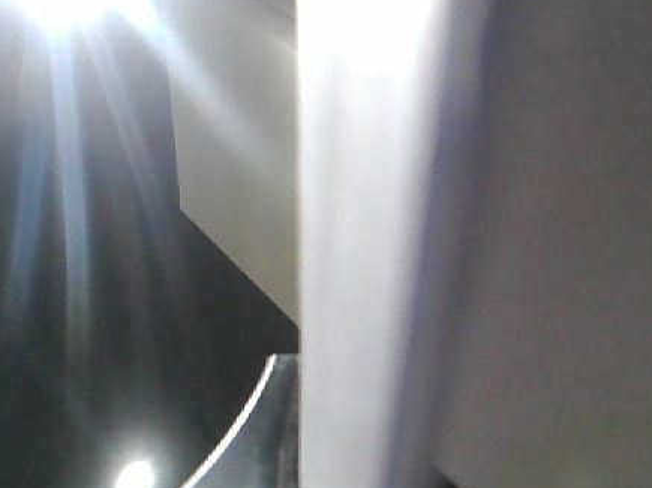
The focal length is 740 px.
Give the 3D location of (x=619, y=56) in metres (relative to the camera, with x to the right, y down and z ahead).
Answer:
(0.024, -0.015, 0.061)

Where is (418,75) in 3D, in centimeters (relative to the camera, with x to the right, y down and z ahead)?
(1.0, -1.8, 7.8)

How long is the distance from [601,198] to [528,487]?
0.031m

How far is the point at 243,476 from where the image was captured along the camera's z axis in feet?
0.266

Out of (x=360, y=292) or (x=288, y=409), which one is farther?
(x=288, y=409)

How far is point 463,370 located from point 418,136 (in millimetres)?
26

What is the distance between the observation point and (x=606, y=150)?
0.065 meters

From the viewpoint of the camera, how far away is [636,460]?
73mm

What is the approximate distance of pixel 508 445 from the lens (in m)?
0.078

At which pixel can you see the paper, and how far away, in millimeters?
[579,214], 68 millimeters

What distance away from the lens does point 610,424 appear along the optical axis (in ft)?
0.238

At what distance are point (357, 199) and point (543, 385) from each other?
0.026 metres

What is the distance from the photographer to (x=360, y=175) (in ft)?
0.248

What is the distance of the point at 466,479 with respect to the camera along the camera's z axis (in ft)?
0.363

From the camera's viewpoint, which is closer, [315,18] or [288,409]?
[315,18]

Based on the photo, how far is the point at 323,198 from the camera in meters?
0.077
